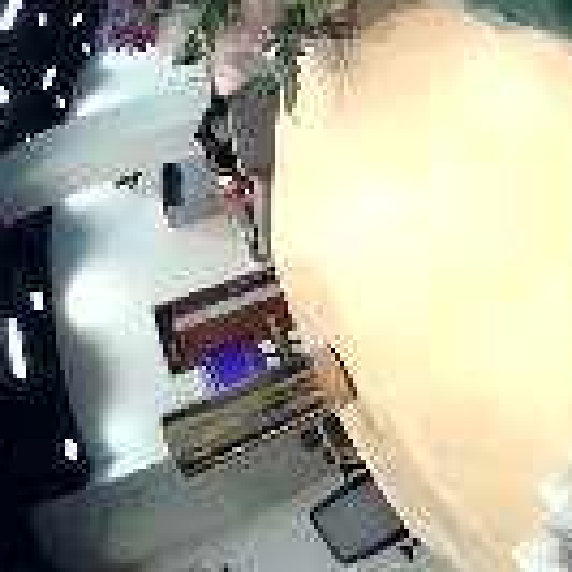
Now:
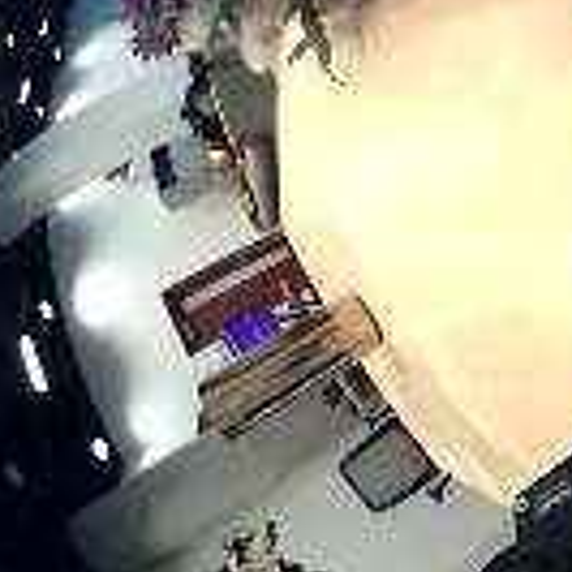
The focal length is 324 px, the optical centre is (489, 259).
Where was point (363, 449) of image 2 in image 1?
[335, 499]
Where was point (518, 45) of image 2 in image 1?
[502, 104]
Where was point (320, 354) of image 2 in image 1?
[296, 400]
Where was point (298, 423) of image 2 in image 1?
[270, 464]
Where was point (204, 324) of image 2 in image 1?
[191, 347]
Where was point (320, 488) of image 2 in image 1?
[288, 530]
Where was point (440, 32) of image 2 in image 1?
[427, 86]
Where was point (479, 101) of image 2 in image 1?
[460, 162]
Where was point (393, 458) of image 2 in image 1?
[365, 512]
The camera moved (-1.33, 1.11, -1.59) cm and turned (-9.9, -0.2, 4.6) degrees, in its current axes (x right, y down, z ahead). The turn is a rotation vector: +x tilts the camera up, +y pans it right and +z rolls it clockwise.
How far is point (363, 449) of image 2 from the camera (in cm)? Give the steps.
In image 1: (335, 499)
Lens distortion: too large to triangulate
Depth ≈ 182.9 cm
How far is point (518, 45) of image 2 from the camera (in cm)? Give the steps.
In image 1: (502, 104)
Lens distortion: too large to triangulate
Depth ≈ 13.1 cm
